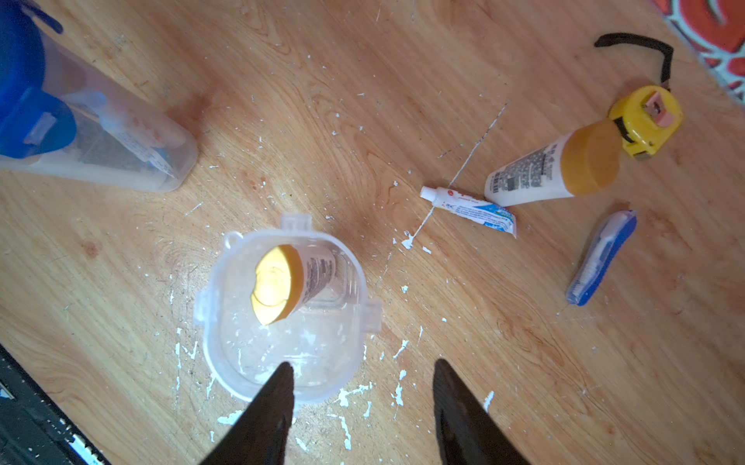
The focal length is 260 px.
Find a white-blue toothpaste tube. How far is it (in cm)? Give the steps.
Pixel: (482, 212)
Edges: (421, 189), (515, 224)
Apparent span = sqrt((515 - 421)**2 + (224 - 189)**2) = 100 px
Physical span ~ 9.6 cm
Distance = focal length * physical span / apparent span = 260 * 9.6 / 100 = 25.0 cm
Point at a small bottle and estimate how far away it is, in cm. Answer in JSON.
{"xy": [570, 168], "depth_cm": 16.6}
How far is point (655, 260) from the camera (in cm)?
27.9
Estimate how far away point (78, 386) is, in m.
0.250
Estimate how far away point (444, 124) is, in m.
0.273
